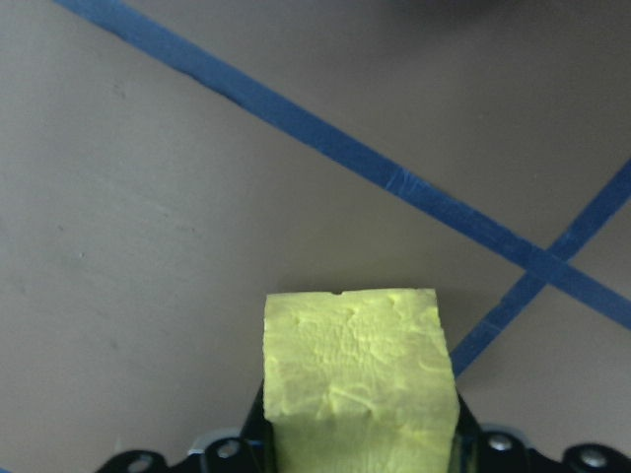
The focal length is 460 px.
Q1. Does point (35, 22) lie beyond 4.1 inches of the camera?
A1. Yep

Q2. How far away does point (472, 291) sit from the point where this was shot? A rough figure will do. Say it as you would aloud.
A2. Seven inches

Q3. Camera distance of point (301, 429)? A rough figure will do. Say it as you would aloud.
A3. Five inches

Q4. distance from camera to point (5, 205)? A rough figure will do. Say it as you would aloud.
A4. Seven inches

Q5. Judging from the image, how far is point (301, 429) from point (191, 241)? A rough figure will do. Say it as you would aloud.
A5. Three inches

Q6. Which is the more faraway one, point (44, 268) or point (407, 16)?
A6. Point (44, 268)

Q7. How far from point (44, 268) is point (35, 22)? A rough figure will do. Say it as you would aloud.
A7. Four inches

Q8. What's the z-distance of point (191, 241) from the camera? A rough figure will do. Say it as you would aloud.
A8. Seven inches

